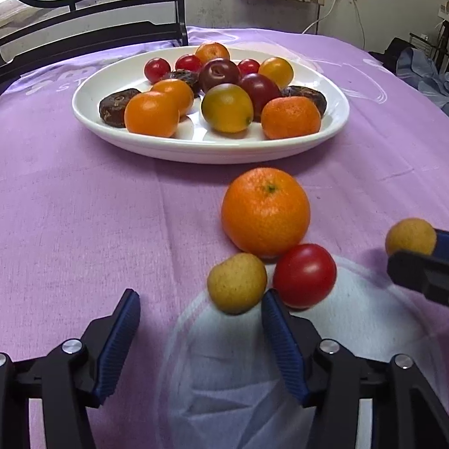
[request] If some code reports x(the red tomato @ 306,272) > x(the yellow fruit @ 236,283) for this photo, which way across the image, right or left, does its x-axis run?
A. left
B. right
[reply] B.
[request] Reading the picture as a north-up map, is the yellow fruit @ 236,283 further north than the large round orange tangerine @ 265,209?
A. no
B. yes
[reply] A.
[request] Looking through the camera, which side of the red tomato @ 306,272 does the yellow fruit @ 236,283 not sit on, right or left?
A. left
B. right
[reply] B.
